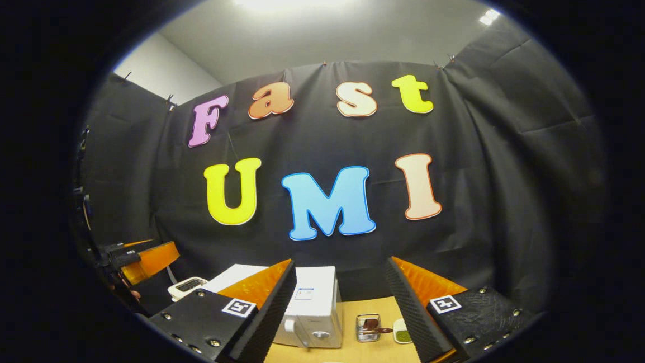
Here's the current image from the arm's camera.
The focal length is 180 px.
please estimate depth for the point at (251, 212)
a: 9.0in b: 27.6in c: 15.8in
b
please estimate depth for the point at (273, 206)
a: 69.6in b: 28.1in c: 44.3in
b
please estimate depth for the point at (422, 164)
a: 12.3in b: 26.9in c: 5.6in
b
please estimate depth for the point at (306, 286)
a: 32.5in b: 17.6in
b
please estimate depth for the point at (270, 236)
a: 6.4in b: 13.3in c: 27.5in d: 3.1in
c
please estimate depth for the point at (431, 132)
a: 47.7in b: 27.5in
b
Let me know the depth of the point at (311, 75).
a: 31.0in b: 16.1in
a
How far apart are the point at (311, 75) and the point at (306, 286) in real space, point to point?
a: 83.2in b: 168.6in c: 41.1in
c
